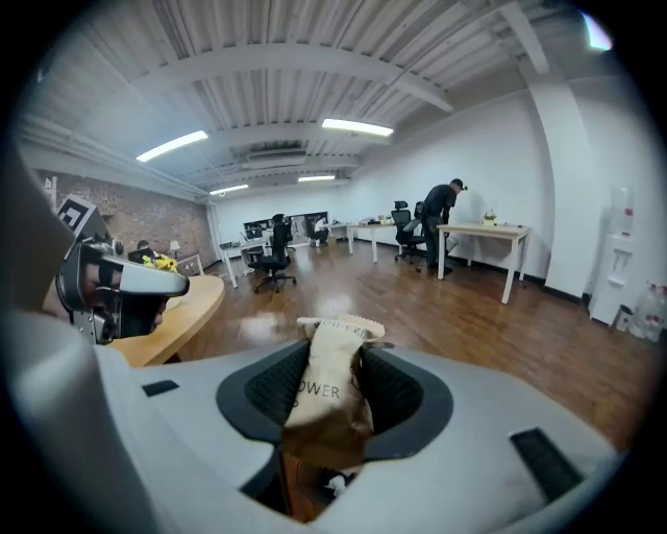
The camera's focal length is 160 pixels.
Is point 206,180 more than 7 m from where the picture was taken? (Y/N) N.
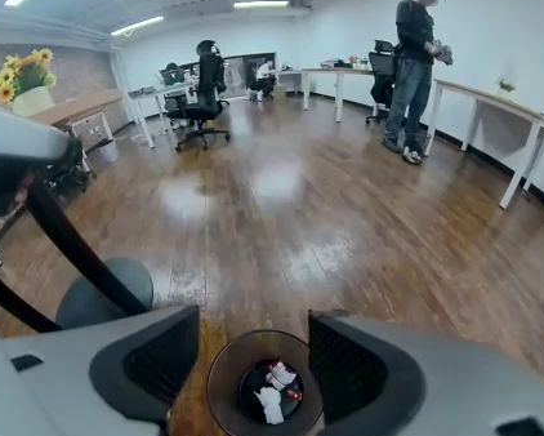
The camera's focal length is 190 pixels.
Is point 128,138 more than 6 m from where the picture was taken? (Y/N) N.
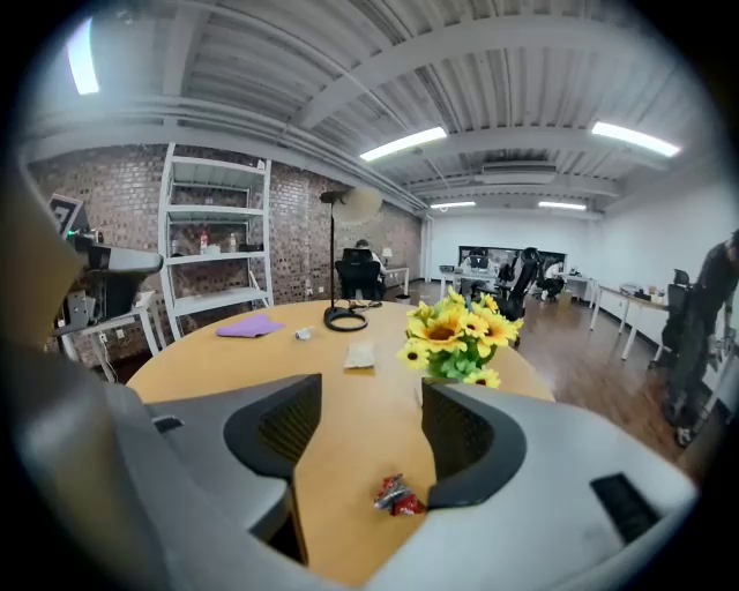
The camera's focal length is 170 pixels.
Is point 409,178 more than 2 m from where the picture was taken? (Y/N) Y.
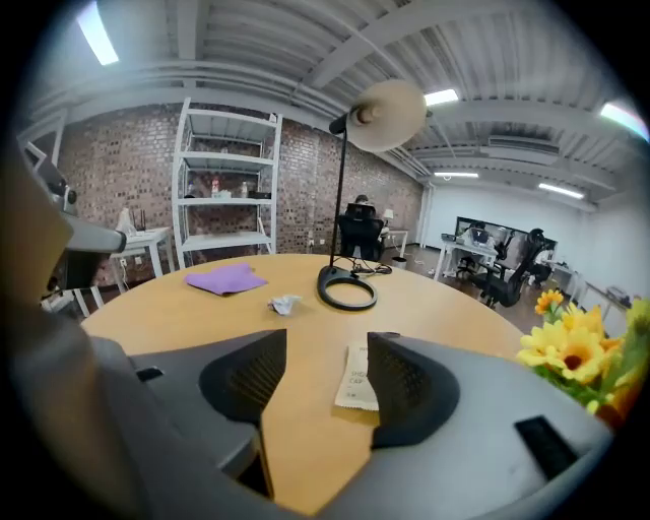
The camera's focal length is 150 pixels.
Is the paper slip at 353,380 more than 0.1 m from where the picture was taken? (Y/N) Y.
